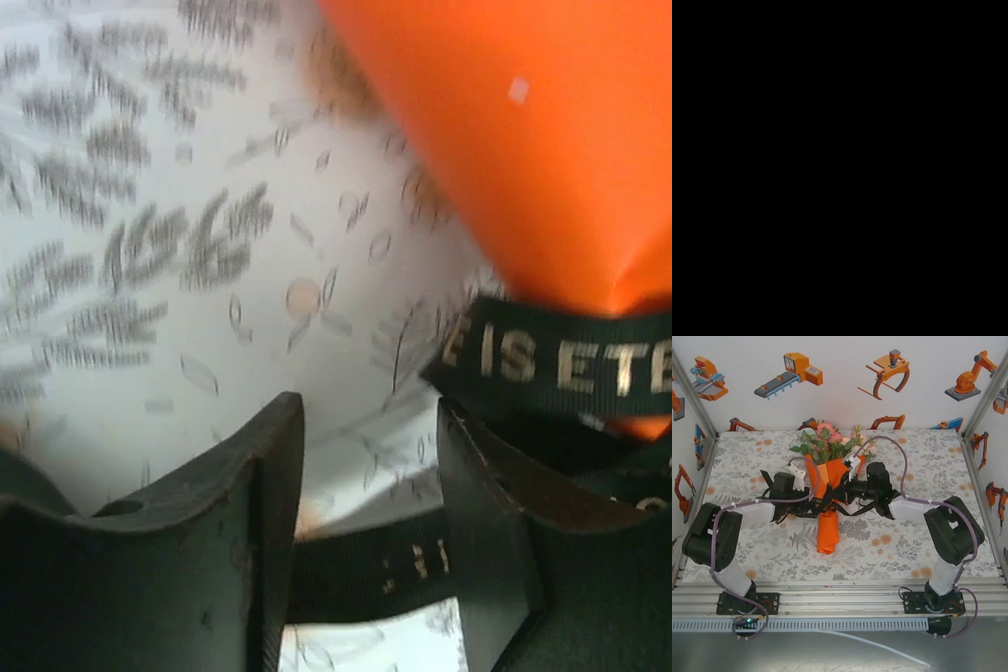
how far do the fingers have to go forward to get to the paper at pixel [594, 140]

0.2 in

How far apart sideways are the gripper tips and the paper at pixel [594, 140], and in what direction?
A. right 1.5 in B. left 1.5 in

A.

